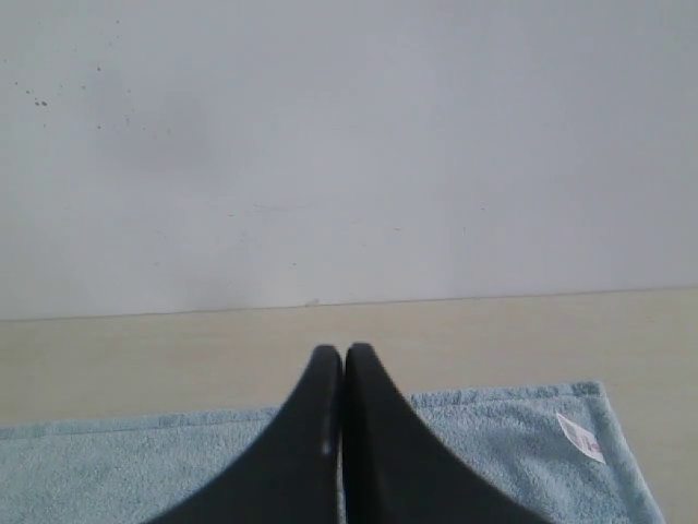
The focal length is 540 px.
range to the towel at column 491, row 448 (centimetres) = 47.7
the white label at column 579, row 436 or point column 308, row 91 farther away = point column 308, row 91
line length point column 195, row 168 to the white label at column 579, row 436 (centimetres) = 50.5
point column 495, row 82 depth estimate (centimetres) = 55.3
sensor-to-point column 195, row 168 distance (centimetres) = 66.4
point column 106, row 358 camera distance (centimetres) = 71.2
d(point column 106, row 358, the towel at column 491, row 448) (centimetres) = 50.3
